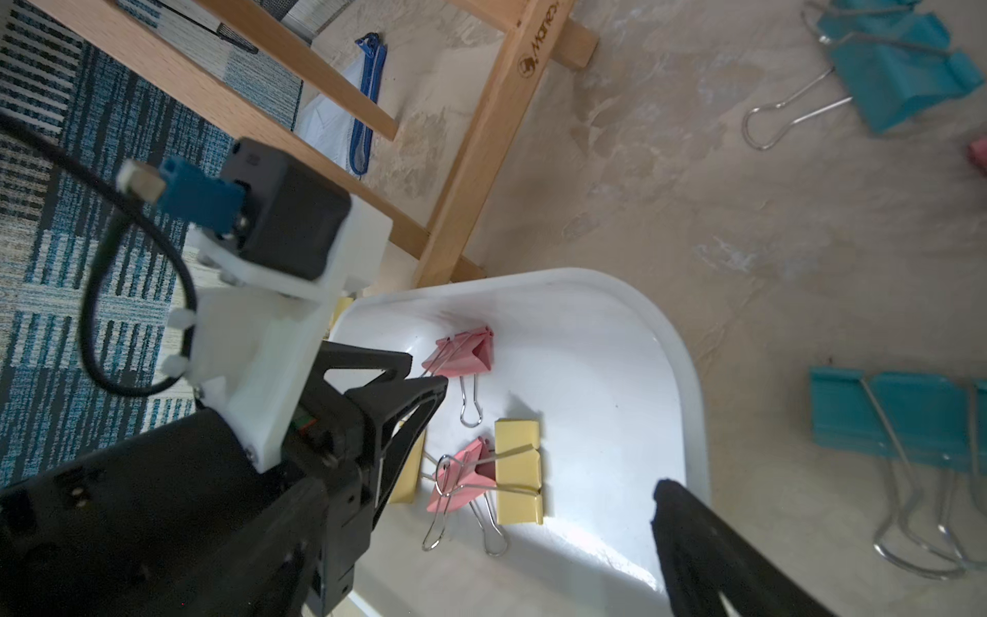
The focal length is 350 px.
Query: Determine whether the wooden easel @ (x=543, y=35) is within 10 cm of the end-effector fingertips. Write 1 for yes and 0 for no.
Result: 0
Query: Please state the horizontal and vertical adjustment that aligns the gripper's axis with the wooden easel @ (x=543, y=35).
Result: right by 2.8 cm; up by 12.6 cm
